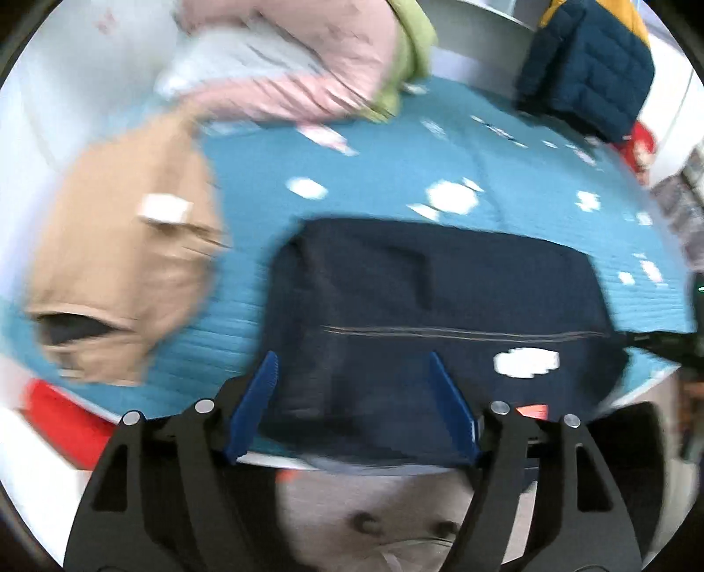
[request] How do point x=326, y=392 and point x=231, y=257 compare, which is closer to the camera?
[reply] point x=326, y=392
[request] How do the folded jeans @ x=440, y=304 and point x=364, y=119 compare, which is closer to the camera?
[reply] the folded jeans @ x=440, y=304
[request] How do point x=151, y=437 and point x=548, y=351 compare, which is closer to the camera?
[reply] point x=151, y=437
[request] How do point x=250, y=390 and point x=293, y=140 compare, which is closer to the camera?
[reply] point x=250, y=390
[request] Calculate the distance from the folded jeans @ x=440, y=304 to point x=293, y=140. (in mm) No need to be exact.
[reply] 399 mm
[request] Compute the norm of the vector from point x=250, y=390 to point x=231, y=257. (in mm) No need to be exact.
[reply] 259 mm
